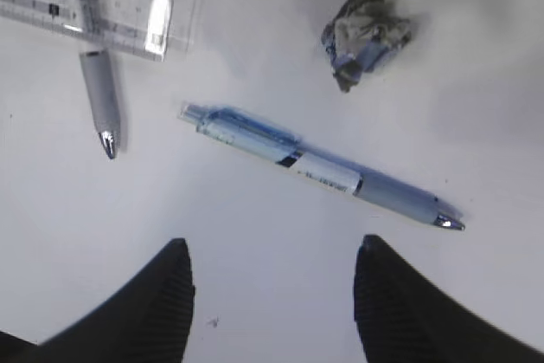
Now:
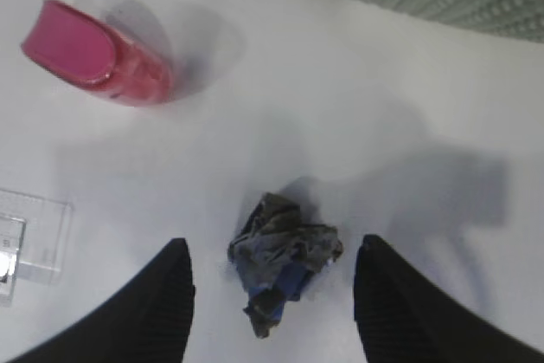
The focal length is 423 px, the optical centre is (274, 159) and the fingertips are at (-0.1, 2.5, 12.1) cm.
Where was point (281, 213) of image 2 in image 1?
[370, 1]
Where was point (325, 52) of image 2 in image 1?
out of view
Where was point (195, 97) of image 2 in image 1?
out of view
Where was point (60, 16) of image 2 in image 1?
out of view
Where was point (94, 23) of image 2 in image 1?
out of view
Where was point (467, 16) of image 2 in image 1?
out of view
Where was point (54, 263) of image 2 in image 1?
[189, 37]
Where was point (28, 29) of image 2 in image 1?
out of view
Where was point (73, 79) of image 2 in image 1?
out of view
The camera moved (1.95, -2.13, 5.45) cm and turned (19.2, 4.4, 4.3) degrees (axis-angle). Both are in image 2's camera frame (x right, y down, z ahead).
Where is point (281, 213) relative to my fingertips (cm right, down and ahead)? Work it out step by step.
In image 1: (370, 1)
Lens distortion: small
Without the rotation = (370, 1) rotated by (-19.2, -4.4, -4.3) degrees = (325, 146)
Disparity in y = 146 − 213 = -67 px
Pixels from centre = 146 − 159 = -13 px
Depth = (focal length × move down − pixels from centre × move ahead) ÷ disparity = (423 × (-2.13) − (-13) × 5.45) ÷ (-67) = (-900.99 − (-70.85)) ÷ (-67) = -830.14 ÷ (-67) = 12.4 cm
Right of the camera = (x − centre x) × depth ÷ focal length = (281 − 274) × 12.4 ÷ 423 = 0.2 cm
Down from the camera = (y − centre y) × depth ÷ focal length = (213 − 159) × 12.4 ÷ 423 = 1.6 cm
From the fingertips = (right, down, depth) − fingertips = (0.2, 1.6, 12.4) − (-0.1, 2.5, 12.1) = (0.3, -0.9, 0.3) cm
Would the fingertips close on that exact spot? maybe
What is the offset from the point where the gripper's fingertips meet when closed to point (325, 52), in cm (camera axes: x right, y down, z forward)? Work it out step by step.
In image 1: out of view, so can't triangulate
Depth by eye ≈ 14.3 cm
Right of the camera = (x − centre x) × depth ÷ focal length = (325 − 274) × 14.3 ÷ 423 = 1.7 cm
Down from the camera = (y − centre y) × depth ÷ focal length = (52 − 159) × 14.3 ÷ 423 = -3.6 cm
From the fingertips = (right, down, depth) − fingertips = (1.7, -3.6, 14.3) − (-0.1, 2.5, 12.1) = (1.8, -6.1, 2.2) cm
Would the fingertips close on that exact spot? no
